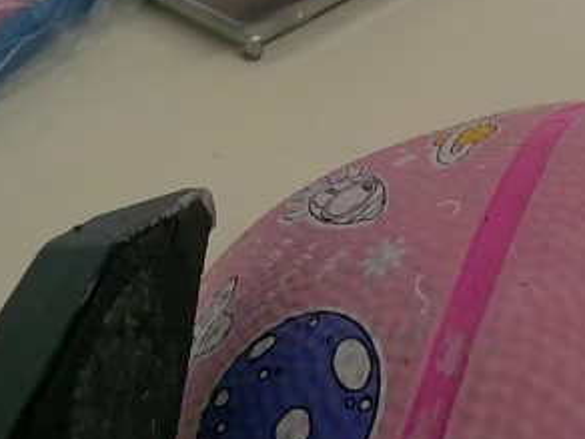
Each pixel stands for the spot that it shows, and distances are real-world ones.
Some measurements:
point (173,267) → point (499,145) length: 4.8 cm
dist point (63,303) to point (351,433): 3.2 cm
point (263,277) distance from lens: 11.3 cm
range to point (499,145): 10.8 cm
camera-to-point (351,433) distance: 8.4 cm
spatial distance point (525,309) to point (263,277): 4.2 cm
